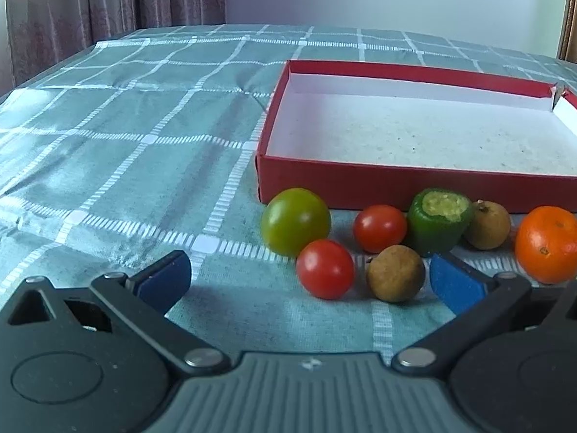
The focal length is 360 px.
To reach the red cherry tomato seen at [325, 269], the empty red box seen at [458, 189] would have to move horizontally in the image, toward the left.
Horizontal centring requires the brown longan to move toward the left.
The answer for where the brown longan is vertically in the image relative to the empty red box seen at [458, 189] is down.
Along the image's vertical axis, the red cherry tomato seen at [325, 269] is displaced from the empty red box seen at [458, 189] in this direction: down.
